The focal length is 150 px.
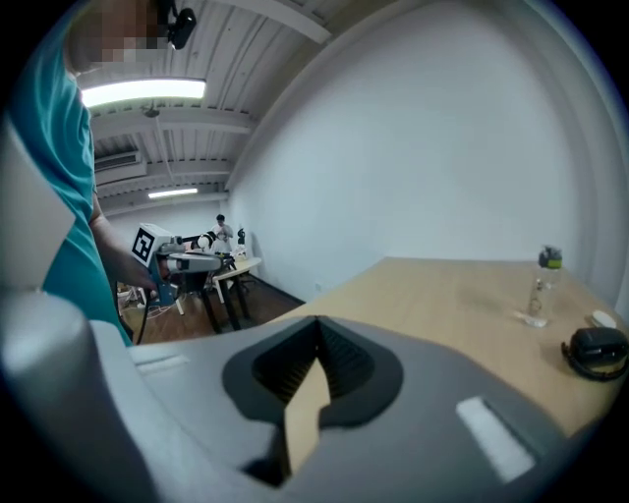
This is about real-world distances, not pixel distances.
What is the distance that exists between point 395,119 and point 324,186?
684 millimetres

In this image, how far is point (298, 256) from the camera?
5.290ft

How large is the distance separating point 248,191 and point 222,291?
75.21 inches

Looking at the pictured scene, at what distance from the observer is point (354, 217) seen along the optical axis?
101.1cm

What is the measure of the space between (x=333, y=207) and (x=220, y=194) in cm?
397.4

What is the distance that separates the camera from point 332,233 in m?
1.185

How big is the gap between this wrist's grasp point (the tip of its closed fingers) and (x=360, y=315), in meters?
0.313

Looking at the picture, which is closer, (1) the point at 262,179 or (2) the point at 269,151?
(2) the point at 269,151

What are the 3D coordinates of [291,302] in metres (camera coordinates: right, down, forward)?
(-0.317, 0.729, 1.906)

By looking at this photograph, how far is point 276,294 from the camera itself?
2.174 metres

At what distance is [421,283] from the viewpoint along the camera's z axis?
45.8 cm

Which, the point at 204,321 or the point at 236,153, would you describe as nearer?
the point at 204,321

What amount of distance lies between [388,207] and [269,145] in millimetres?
1682

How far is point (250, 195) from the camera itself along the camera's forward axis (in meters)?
2.367

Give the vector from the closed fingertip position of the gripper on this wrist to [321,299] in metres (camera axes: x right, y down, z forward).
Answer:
(0.030, 0.122, 0.382)

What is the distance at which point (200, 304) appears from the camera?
2053 mm

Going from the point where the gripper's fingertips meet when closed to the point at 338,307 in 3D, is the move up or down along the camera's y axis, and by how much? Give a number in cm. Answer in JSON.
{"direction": "down", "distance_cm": 12.7}

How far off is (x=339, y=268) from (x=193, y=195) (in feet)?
14.139

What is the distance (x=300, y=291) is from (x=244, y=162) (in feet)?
8.111

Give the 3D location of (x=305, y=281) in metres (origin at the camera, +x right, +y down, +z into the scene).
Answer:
(-0.111, 0.376, 1.620)

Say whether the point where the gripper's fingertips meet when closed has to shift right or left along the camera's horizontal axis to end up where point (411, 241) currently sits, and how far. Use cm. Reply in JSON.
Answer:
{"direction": "right", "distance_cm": 55.1}

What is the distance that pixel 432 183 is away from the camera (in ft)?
1.990

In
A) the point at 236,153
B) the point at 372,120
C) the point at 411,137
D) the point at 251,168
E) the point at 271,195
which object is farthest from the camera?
the point at 236,153

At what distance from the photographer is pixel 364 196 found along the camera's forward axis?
0.923 metres

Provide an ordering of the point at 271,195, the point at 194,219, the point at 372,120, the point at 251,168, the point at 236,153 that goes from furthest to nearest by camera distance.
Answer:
the point at 194,219, the point at 236,153, the point at 251,168, the point at 271,195, the point at 372,120

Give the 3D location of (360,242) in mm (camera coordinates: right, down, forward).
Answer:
(315, -39, 1014)

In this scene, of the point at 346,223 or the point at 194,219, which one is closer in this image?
the point at 346,223
